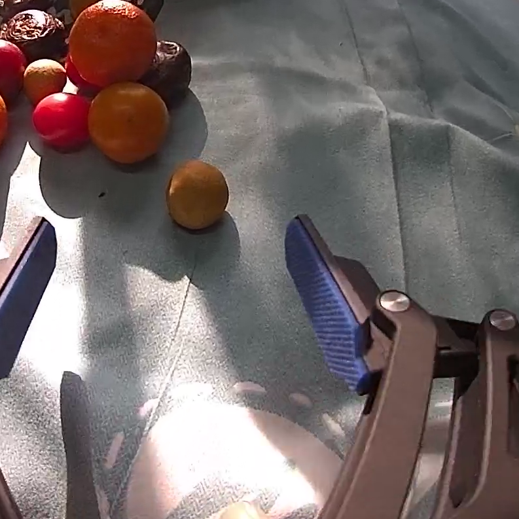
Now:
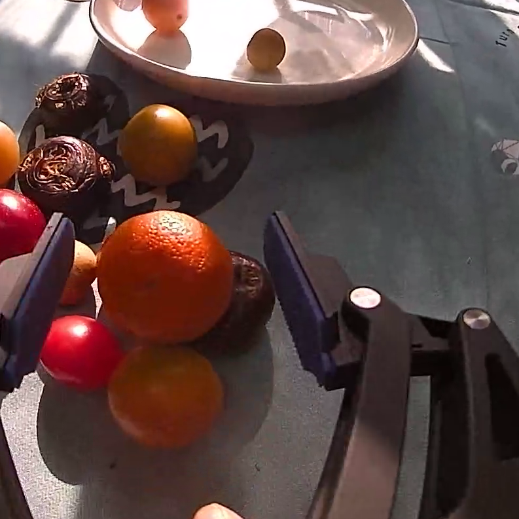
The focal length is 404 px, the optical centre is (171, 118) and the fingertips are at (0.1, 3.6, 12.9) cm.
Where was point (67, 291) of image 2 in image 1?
[46, 90]
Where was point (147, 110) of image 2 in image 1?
out of view
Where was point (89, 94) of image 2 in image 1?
out of view
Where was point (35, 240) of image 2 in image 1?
[19, 66]
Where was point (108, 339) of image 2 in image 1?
[81, 99]
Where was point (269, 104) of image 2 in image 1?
out of view
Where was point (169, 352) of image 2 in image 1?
[125, 84]
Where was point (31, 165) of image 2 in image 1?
[6, 31]
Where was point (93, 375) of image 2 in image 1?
[75, 123]
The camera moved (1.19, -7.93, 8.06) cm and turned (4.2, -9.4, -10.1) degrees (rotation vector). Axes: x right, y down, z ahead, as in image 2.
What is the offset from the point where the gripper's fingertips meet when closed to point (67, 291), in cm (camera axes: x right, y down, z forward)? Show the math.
In image 1: (46, 90)
Lens distortion: too large to triangulate
Depth ≈ 15.0 cm
Right of the camera ≈ -4.3 cm
Down from the camera ≈ 7.1 cm
From the fingertips = (right, down, depth) - fingertips = (-4.3, 7.1, 15.0) - (0.1, 3.6, 12.9) = (-4.4, 3.5, 2.1) cm
Between the fingers? no
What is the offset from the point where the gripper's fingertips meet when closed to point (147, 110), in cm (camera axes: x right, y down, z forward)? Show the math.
In image 1: out of view, so can't triangulate
Depth ≈ 20.3 cm
Right of the camera = (x - centre x) · depth / focal length = (147 - 171) · 20.3 / 404 = -1.2 cm
Down from the camera = (y - centre y) · depth / focal length = (110 - 118) · 20.3 / 404 = -0.4 cm
From the fingertips = (right, down, depth) - fingertips = (-1.2, -0.4, 20.3) - (0.1, 3.6, 12.9) = (-1.3, -4.0, 7.4) cm
Between the fingers? no
